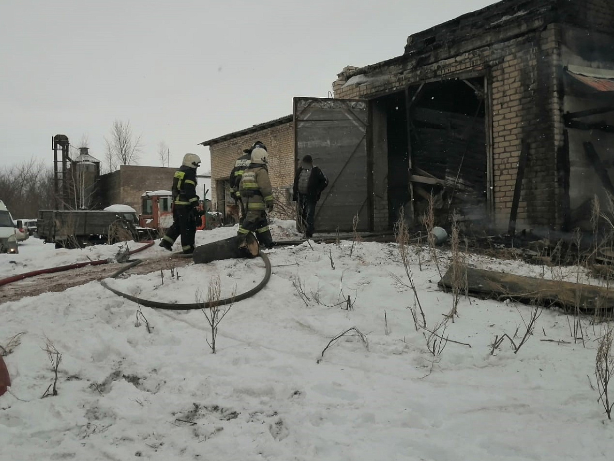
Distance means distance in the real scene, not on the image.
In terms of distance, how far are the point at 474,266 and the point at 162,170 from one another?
31.8 meters

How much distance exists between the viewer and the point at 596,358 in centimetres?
268

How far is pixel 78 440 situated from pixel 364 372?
171cm

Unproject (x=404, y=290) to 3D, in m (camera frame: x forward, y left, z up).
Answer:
(4.69, -0.99, -0.61)

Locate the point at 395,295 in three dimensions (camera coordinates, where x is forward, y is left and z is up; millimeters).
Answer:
(4554, -879, -640)

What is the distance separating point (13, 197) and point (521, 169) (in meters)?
46.9

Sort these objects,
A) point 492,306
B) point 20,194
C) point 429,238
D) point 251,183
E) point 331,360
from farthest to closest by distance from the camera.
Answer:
point 20,194, point 251,183, point 429,238, point 492,306, point 331,360

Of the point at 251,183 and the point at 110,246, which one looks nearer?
the point at 251,183

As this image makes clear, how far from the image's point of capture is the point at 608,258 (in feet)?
16.3

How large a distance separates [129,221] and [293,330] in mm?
10848

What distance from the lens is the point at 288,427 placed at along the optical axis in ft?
8.20

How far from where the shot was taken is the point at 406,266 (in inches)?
181

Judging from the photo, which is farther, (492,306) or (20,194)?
(20,194)

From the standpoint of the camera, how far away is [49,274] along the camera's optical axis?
6.98m

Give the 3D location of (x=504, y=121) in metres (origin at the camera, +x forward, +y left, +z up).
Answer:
(7.32, -3.17, 1.75)

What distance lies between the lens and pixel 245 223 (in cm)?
635

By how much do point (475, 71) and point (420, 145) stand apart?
2223 millimetres

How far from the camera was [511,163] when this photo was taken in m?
7.24

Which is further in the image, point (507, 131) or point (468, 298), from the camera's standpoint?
point (507, 131)

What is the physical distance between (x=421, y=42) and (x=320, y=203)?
15.2 ft

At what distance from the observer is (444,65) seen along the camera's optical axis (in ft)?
26.9

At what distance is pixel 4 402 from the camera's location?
2744mm

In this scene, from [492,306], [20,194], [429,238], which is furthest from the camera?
[20,194]
